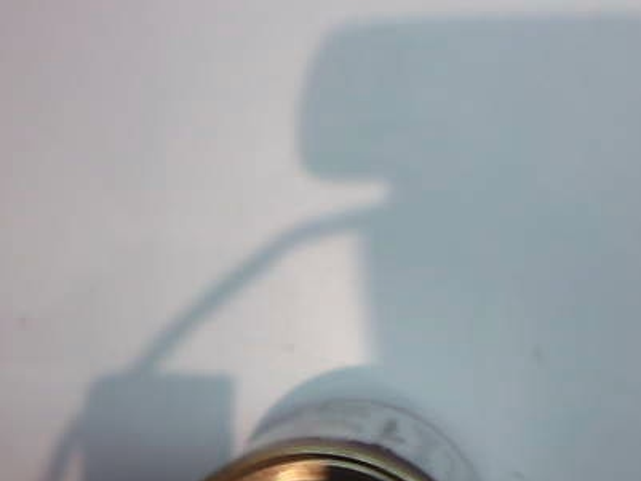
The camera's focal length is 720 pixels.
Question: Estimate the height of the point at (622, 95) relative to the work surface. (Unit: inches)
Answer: It's 0.0in up.

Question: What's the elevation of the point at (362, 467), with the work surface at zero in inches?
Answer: It's 1.4in up.

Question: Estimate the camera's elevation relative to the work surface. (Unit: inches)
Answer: The camera is at 5.4in.

